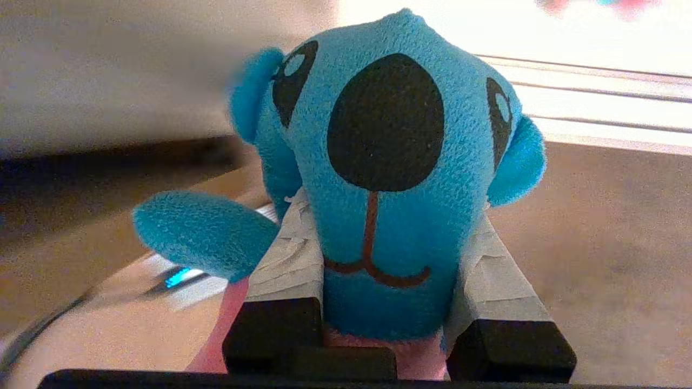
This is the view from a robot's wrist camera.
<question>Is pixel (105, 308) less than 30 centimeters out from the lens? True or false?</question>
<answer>false</answer>
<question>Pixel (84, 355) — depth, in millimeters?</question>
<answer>627 millimeters</answer>
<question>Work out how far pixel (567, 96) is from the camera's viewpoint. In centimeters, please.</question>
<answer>48.2 centimeters</answer>
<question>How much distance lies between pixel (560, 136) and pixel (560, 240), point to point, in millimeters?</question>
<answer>196 millimeters</answer>
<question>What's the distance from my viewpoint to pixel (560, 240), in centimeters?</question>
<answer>59.3 centimeters</answer>
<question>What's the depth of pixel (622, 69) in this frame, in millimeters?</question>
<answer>472 millimeters</answer>
